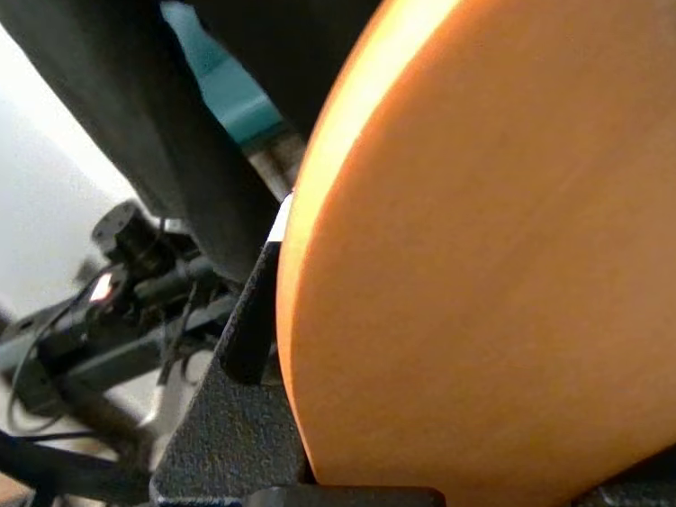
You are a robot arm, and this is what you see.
the surface at x=234, y=92 z distance from camera ... 44.8 in.
the surface at x=76, y=309 depth value ... 27.1 in.
d(the surface at x=234, y=92, the surface at x=118, y=264) ... 24.2 in.
deeper of the surface at x=158, y=416 and the surface at x=169, y=349 ... The surface at x=158, y=416.
range to the surface at x=131, y=357 ... 26.9 in.
